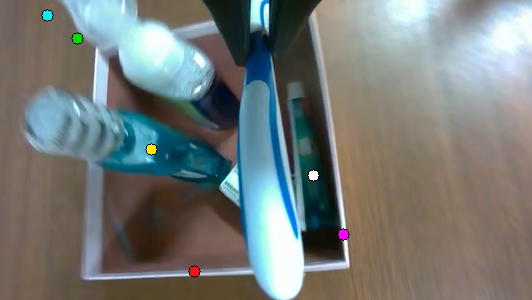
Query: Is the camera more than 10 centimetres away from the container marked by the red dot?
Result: Yes.
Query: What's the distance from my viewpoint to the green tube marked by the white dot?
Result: ~24.4 centimetres.
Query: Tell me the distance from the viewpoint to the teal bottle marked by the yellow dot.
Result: ~16.8 centimetres.
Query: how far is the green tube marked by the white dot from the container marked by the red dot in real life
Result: ~12.2 centimetres.
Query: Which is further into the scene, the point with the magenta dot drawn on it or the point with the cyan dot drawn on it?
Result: The point with the cyan dot drawn on it.
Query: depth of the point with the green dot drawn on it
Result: ~37.0 centimetres.
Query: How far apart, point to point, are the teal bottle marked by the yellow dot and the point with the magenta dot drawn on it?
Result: ~13.0 centimetres.
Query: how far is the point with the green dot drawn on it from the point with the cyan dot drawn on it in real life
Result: ~7.0 centimetres.
